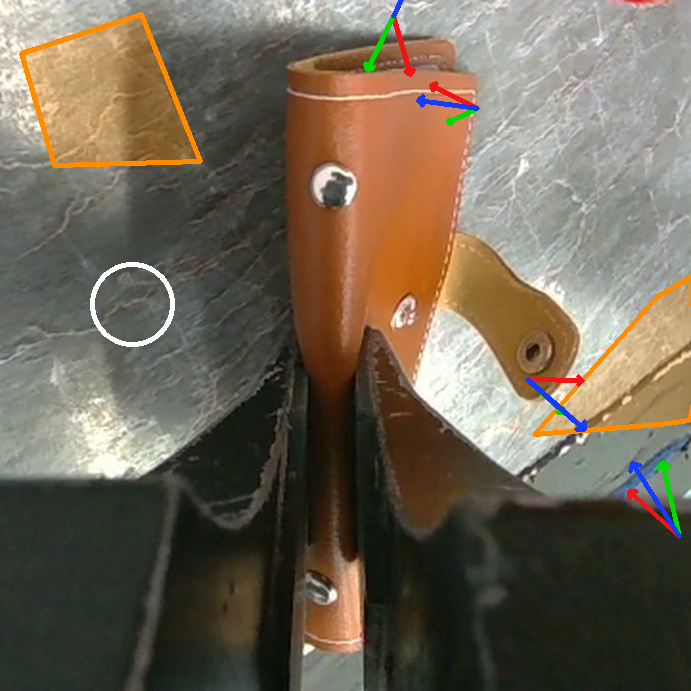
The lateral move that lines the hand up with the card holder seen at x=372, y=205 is 0.6 centimetres to the right.
